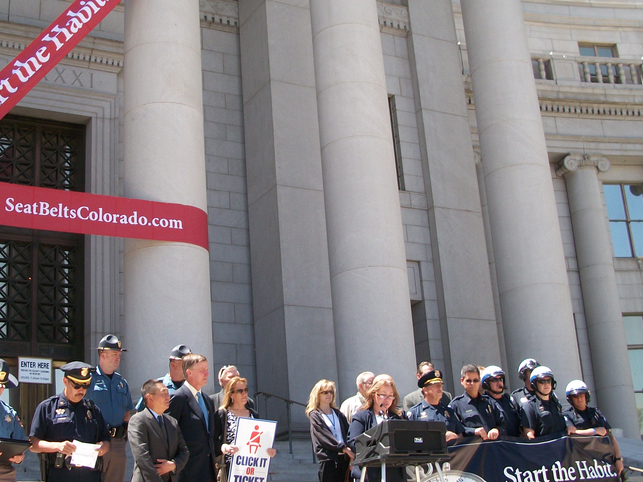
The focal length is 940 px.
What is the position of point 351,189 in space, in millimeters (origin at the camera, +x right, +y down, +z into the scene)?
(483, -844, 15441)

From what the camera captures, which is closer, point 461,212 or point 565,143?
point 461,212

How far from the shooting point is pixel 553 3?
29.0 meters

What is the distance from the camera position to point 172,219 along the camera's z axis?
13.1 m

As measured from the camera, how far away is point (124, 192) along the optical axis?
13422 mm

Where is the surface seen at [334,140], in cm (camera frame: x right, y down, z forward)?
(22, -169, 1584)

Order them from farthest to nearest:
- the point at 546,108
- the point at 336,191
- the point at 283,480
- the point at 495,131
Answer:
1. the point at 546,108
2. the point at 495,131
3. the point at 336,191
4. the point at 283,480

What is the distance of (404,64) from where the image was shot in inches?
879

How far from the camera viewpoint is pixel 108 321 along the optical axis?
17303 millimetres

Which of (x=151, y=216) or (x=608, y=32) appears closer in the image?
(x=151, y=216)

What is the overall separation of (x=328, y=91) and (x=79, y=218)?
17.8 ft

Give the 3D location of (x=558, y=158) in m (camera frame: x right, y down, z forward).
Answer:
(6.59, -2.30, 26.47)

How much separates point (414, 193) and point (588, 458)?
11489 millimetres

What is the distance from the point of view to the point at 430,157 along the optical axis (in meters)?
21.3

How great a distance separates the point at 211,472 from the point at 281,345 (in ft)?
32.9

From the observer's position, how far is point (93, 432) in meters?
7.47

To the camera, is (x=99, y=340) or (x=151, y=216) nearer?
(x=151, y=216)

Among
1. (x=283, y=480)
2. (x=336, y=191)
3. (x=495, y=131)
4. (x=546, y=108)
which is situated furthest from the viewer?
(x=546, y=108)

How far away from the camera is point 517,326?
17.4m

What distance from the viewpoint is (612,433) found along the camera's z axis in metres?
15.2

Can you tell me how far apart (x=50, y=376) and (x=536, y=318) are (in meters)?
8.90

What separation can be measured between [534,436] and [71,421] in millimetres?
5178

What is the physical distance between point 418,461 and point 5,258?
11811mm
